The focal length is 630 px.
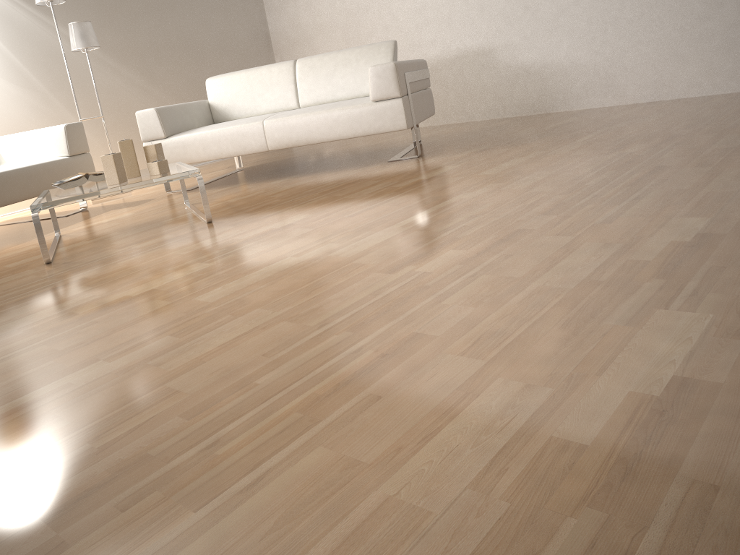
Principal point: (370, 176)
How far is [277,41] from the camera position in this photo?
673cm

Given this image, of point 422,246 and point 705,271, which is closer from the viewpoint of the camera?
point 705,271

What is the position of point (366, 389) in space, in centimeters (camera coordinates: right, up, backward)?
(-1, -35, -105)

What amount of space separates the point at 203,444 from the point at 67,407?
1.27 ft

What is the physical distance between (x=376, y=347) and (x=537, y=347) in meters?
0.30

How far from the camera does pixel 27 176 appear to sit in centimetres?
364

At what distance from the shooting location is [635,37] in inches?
172

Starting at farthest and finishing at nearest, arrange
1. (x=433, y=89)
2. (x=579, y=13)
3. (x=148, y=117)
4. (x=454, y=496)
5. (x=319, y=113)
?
(x=433, y=89) → (x=579, y=13) → (x=148, y=117) → (x=319, y=113) → (x=454, y=496)

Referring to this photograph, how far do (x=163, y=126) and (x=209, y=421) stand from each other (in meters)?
3.27

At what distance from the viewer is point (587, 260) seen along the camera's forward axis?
147cm

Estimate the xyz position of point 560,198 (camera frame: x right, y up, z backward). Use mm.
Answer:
(637, -74, -2118)

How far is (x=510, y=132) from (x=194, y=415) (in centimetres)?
337

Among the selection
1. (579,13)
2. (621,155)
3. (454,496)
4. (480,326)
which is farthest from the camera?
(579,13)

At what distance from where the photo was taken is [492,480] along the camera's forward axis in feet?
2.52

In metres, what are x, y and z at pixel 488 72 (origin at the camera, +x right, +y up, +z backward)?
(0.97, 0.85, -5.17)

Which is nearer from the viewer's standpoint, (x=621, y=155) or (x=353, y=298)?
(x=353, y=298)

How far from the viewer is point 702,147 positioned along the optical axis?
253 centimetres

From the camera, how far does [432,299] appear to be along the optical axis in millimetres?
1408

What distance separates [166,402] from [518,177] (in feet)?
5.92

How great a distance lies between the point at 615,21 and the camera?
4428mm

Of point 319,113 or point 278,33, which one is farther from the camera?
point 278,33

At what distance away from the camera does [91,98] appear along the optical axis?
534 cm

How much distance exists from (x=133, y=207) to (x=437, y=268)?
2796 millimetres
